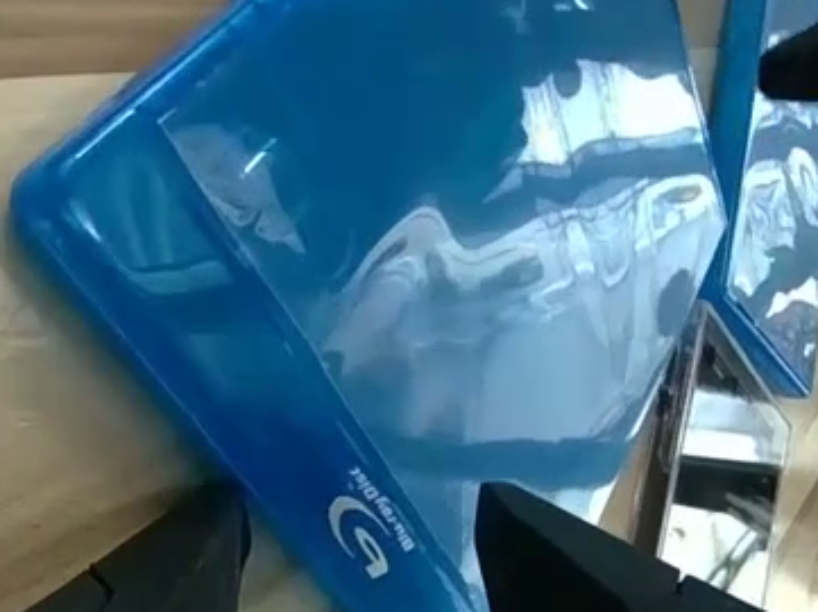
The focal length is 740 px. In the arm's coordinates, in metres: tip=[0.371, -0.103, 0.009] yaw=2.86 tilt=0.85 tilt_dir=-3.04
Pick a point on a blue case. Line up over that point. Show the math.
Blue case: at (372, 221)
Where the gripper would land: (328, 508)
Gap right in the image ≈ 0.013 m
Gap up in the image ≈ 0.046 m
Image right, in the arm's axes = (cos(yaw), sin(yaw)) = (cos(2.86), sin(2.86)) = (-0.961, 0.278)
Image up, in the arm's axes = (-sin(yaw), cos(yaw)) = (-0.278, -0.961)
Move = gap right * image right + gap up * image up = 0.013 * (-0.961, 0.278) + 0.046 * (-0.278, -0.961) = (-0.025, -0.041) m
New position = tip + move = (0.371, -0.103) + (-0.025, -0.041) = (0.346, -0.144) m
Length of the move = sqrt((-0.025)^2 + (-0.041)^2) = 0.048 m
Lined up before moving (within 0.02 m)? 0.048 >= 0.02, so no
